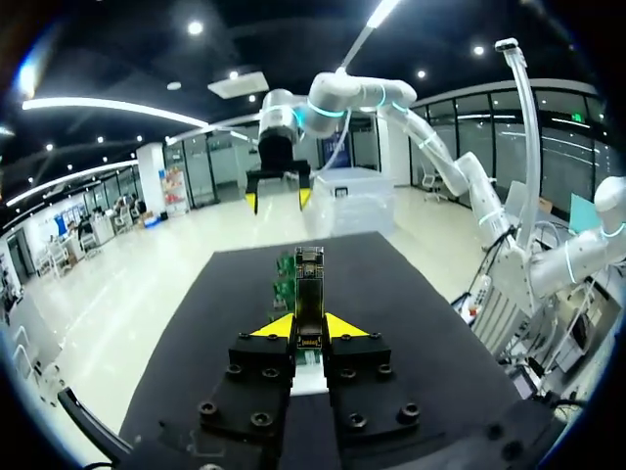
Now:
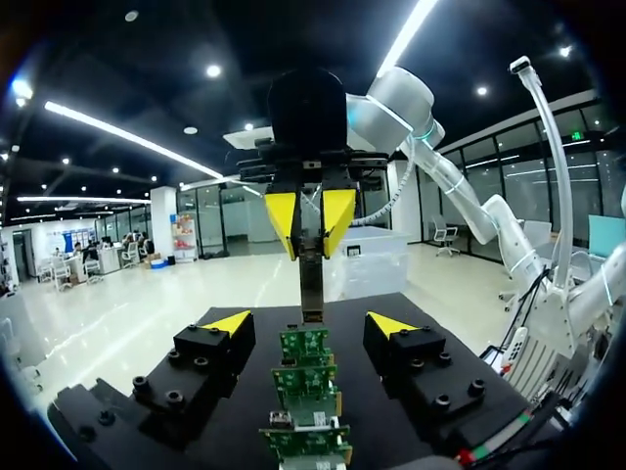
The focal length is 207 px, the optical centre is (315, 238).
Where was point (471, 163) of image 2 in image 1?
[465, 114]
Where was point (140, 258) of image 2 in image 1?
[133, 220]
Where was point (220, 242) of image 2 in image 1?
[210, 190]
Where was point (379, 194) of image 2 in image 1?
[368, 135]
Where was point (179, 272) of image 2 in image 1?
[173, 227]
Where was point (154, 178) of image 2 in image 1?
[139, 138]
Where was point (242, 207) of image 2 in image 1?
[230, 152]
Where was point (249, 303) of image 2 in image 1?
[245, 246]
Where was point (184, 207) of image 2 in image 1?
[171, 160]
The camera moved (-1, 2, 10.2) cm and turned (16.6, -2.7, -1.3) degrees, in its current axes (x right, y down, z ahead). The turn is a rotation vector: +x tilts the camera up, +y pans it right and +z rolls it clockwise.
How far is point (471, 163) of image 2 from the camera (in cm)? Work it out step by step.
In image 1: (465, 114)
Lens distortion: too large to triangulate
Depth by eye ≈ 314.7 cm
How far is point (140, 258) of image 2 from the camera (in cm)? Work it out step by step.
In image 1: (133, 220)
Lens distortion: too large to triangulate
Depth by eye ≈ 472.3 cm
